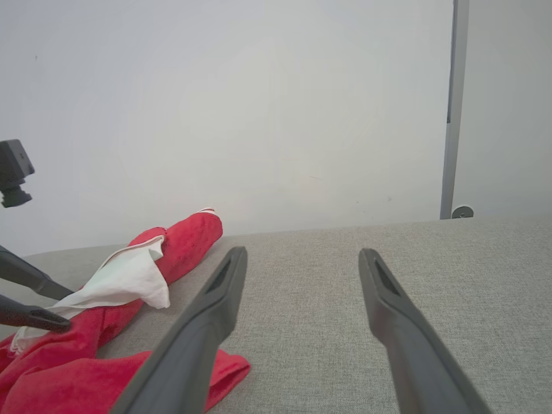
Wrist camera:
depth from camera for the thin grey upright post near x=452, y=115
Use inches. 18.8 in
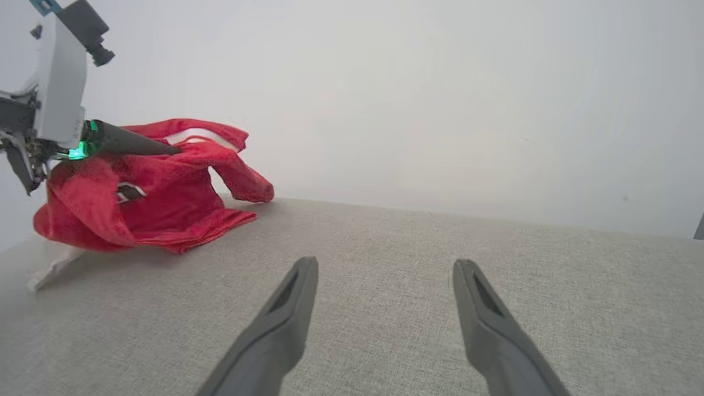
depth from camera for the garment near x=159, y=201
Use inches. 13.6 in
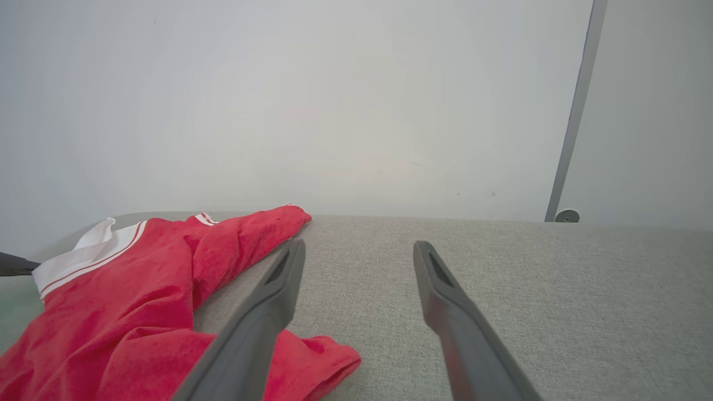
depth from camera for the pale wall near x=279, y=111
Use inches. 21.3 in
